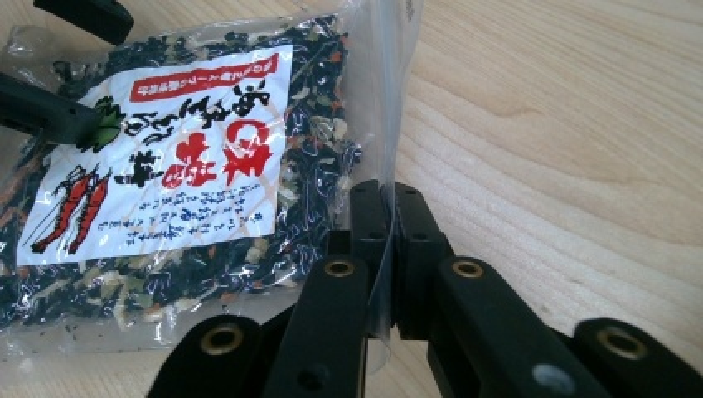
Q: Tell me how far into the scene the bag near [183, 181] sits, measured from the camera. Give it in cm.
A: 14.8 cm
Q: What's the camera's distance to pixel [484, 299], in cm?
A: 6.4 cm
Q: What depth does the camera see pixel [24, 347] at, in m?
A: 0.146 m
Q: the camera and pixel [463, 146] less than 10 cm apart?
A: no
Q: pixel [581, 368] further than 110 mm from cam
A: no
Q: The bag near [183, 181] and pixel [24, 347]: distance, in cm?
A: 9.4 cm
